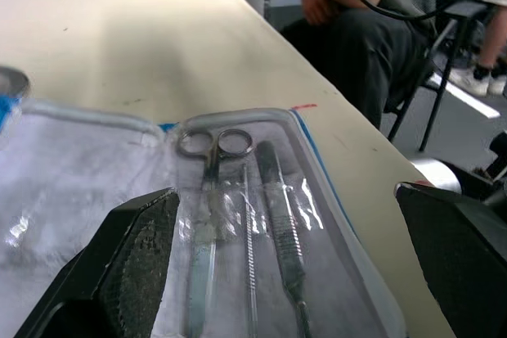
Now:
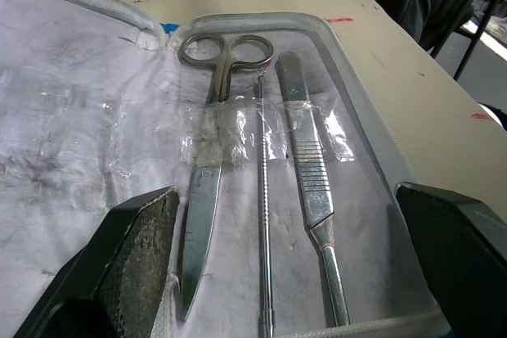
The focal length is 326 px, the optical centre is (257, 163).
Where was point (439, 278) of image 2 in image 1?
on the gripper
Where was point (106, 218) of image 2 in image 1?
on the gripper
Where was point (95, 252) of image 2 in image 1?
on the gripper
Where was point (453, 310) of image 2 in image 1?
on the gripper
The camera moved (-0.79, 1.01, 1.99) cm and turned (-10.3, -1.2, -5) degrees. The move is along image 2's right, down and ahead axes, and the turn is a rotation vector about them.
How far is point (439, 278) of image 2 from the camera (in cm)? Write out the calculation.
In image 1: it moves with the camera, so can't triangulate
Depth by eye ≈ 7.6 cm
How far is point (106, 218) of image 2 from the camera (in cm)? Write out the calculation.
In image 1: it moves with the camera, so can't triangulate
Depth by eye ≈ 7.2 cm
